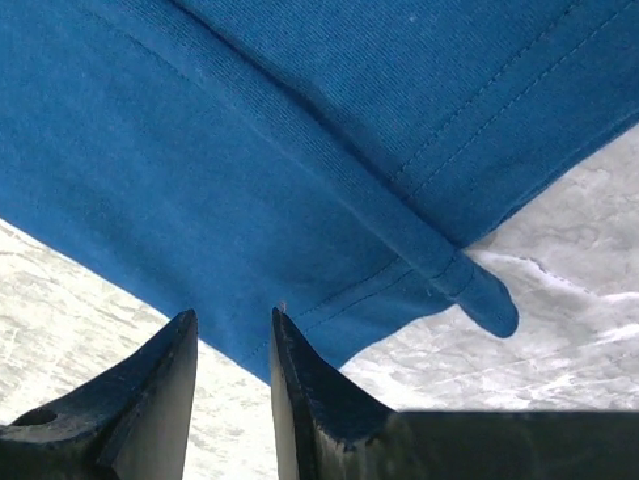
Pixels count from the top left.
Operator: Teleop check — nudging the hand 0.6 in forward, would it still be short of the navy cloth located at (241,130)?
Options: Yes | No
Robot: Yes
